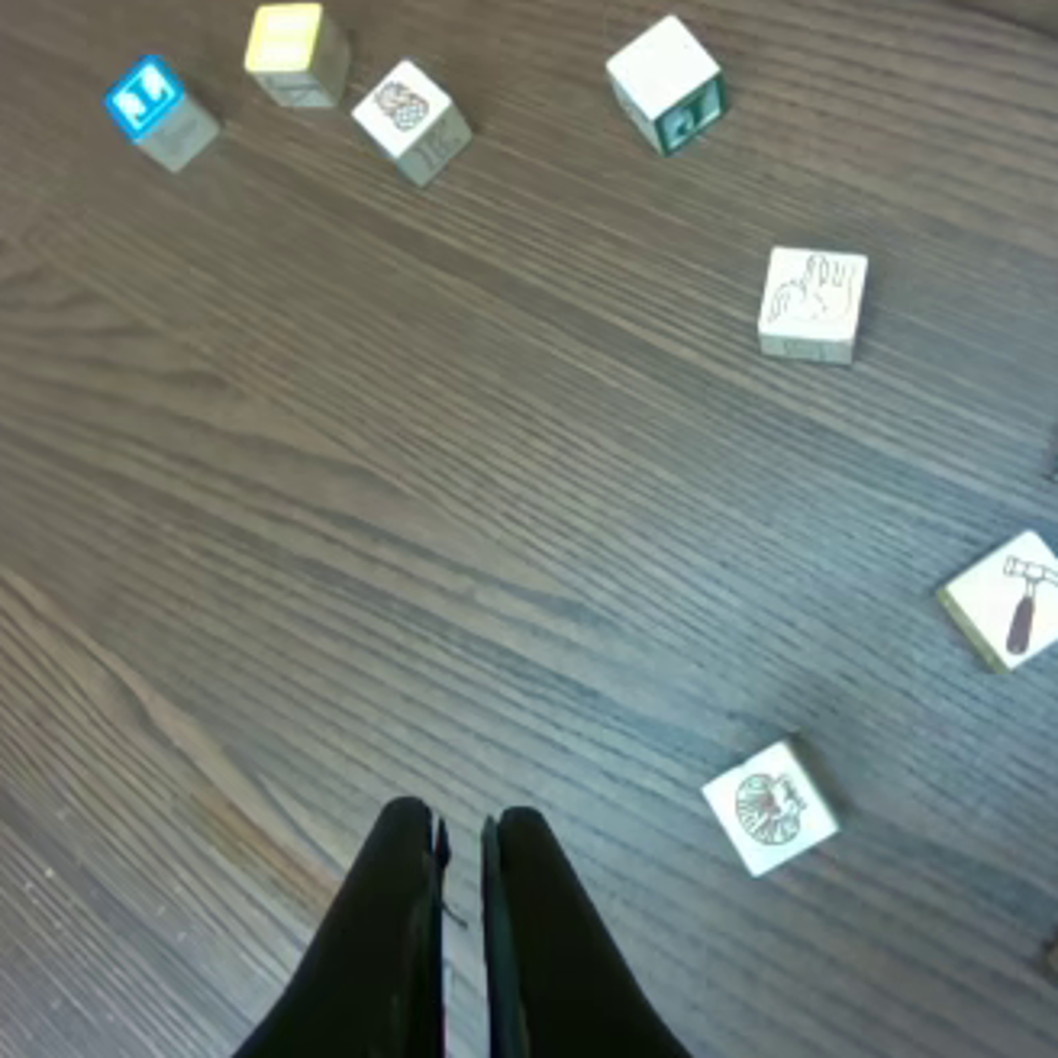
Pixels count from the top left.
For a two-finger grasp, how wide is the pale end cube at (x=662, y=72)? 34 mm.
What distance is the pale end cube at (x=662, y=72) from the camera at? 367 mm.
